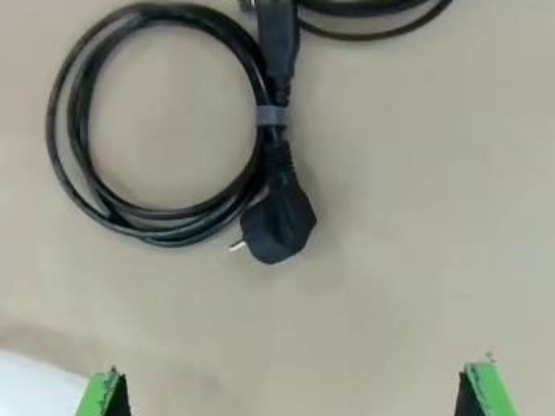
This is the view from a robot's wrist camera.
Prompt: Give an estimate of the distance between the surface at x=247, y=16 and the plug-ended coil located at x=160, y=127.
Response: 90 millimetres

Prompt: What distance is the surface at x=179, y=95 from the camera at?
Response: 367 millimetres

Prompt: What is the distance between the camera and the plug-ended coil located at x=160, y=127?
Response: 372 millimetres

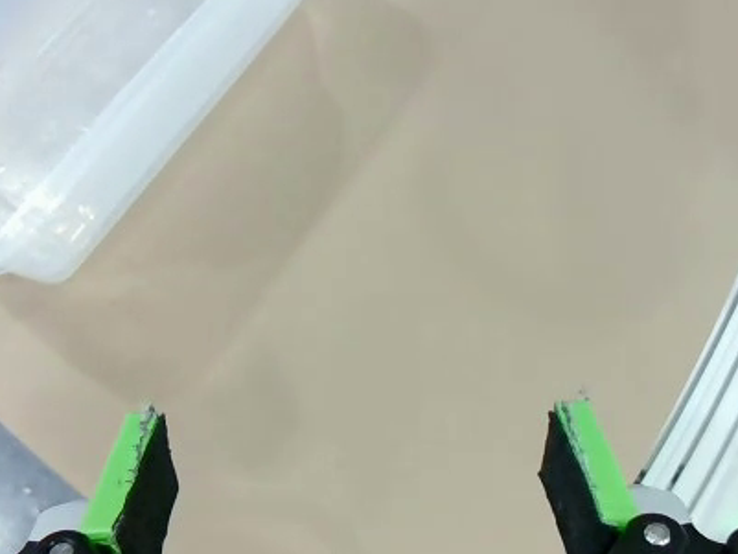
Prompt: Give an estimate of the distance between the surface at x=459, y=341 and the bench located at x=472, y=219.
Response: 82 millimetres

Prompt: What distance is the bench located at x=472, y=219 from the camera at?
Response: 435 millimetres

Prompt: What is the distance between the camera and the surface at x=575, y=41?
Response: 479 millimetres

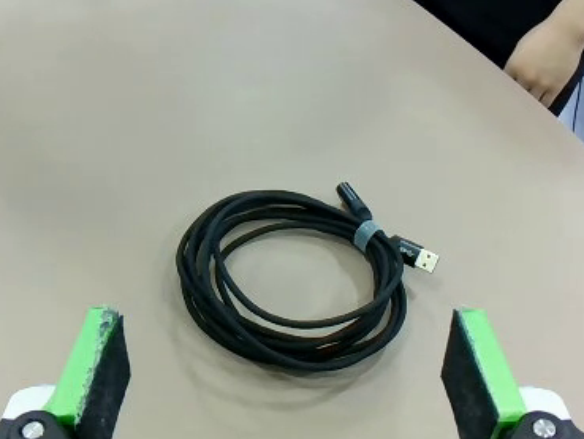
Prompt: Give an estimate of the distance between the surface at x=11, y=314 and the surface at x=322, y=68.
Response: 353 millimetres

Prompt: What distance is the surface at x=54, y=219 from the camera at?
Response: 348 millimetres

Prompt: What is the distance between the camera and the surface at x=133, y=187?
Response: 378 millimetres

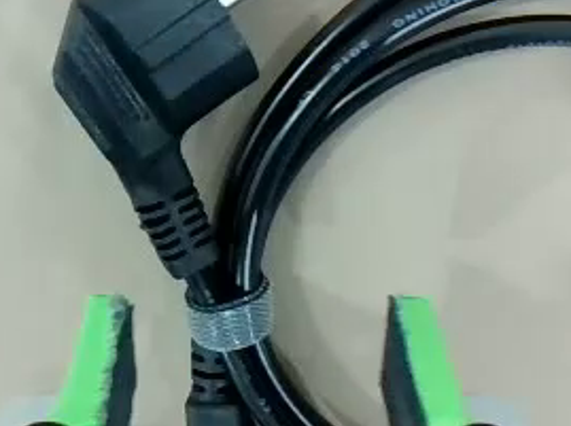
Prompt: Give an estimate of the distance between the surface at x=1, y=327 and the plug located at x=151, y=56.
Response: 102 millimetres

Prompt: What distance is the plug located at x=151, y=56 from the camera at?
Response: 130 millimetres

Prompt: What is the distance between the camera and the surface at x=107, y=376?
Response: 119 millimetres

